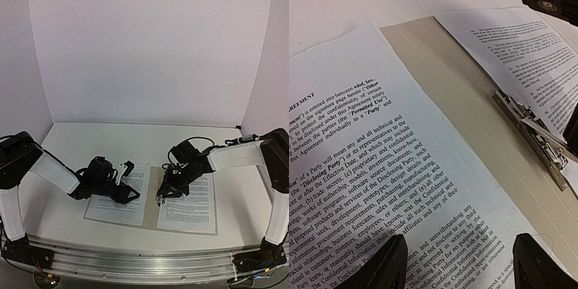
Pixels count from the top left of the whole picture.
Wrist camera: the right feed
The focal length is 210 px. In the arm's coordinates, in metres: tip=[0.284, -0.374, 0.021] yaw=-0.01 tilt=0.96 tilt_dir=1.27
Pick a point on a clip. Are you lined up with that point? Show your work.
Clip: pixel (531, 135)
Where the gripper would land, going straight down: (447, 245)
Error right in the picture ≈ 0.067 m
Error up in the picture ≈ 0.081 m
Picture right, in the arm's axes = (cos(yaw), sin(yaw)) = (cos(-0.01), sin(-0.01)) = (1.000, -0.010)
Picture up, in the arm's axes = (-sin(yaw), cos(yaw)) = (0.010, 1.000)
Move = error right · picture right + error up · picture up = 0.067 · (1.000, -0.010) + 0.081 · (0.010, 1.000) = (0.068, 0.080) m
New position = tip + move = (0.284, -0.374) + (0.068, 0.080) = (0.352, -0.294) m
Distance to move = √(0.068² + 0.080²) = 0.105 m
Lined up (within 0.02 m)? 0.105 ≥ 0.02, so no
